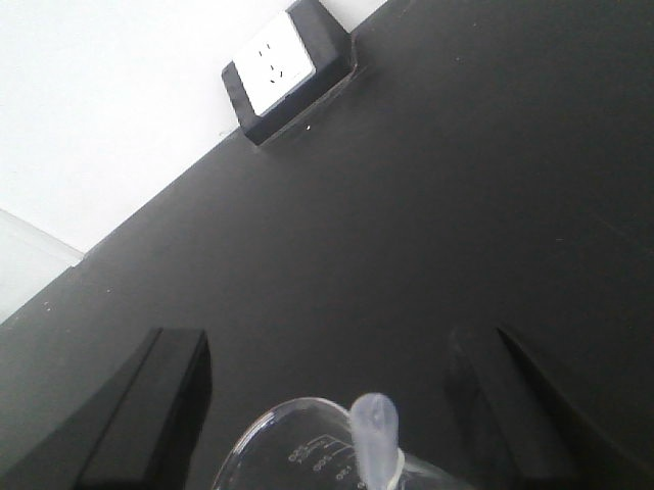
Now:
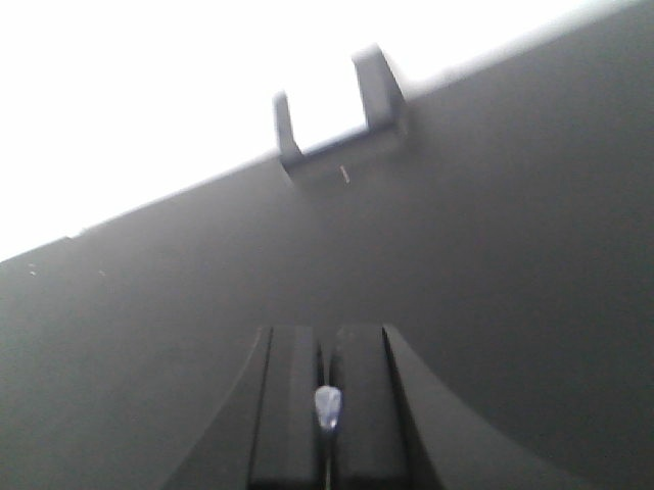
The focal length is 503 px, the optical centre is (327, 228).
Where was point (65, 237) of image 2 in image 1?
[70, 267]
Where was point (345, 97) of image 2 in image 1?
[286, 47]
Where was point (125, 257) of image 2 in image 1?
[125, 270]
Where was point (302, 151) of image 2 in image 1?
[260, 115]
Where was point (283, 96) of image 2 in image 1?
[230, 64]
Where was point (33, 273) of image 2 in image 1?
[49, 309]
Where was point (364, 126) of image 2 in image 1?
[311, 70]
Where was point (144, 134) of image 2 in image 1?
[106, 145]
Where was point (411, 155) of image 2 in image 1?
[365, 86]
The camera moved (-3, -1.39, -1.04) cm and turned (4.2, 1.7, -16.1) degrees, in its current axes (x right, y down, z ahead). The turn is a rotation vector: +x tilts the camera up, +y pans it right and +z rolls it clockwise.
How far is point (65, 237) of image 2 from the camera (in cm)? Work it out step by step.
Match in image 1: (70, 267)
Lens distortion: small
With the camera's turn undone = (70, 267) rotated by (-4.2, -1.7, 16.1) degrees = (44, 228)
Parallax in x = 44 − 65 = -21 px
Pixels from centre = 44 − 327 = -283 px
Depth = (focal length × move right − pixels from centre × move ahead) ÷ parallax = (503 × (-3) − (-283) × (-1.04)) ÷ (-21) = (-1509 − 294.32) ÷ (-21) = -1803.32 ÷ (-21) = 85.9 cm
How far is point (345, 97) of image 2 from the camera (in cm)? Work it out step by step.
Match in image 1: (286, 47)
Lens distortion: small
With the camera's turn undone = (286, 47) rotated by (-4.2, -1.7, 16.1) degrees = (318, 81)
Parallax in x = 318 − 345 = -27 px
Pixels from centre = 318 − 327 = -9 px
Depth = (focal length × move right − pixels from centre × move ahead) ÷ parallax = (503 × (-3) − (-9) × (-1.04)) ÷ (-27) = (-1509 − 9.36) ÷ (-27) = -1518.36 ÷ (-27) = 56.2 cm
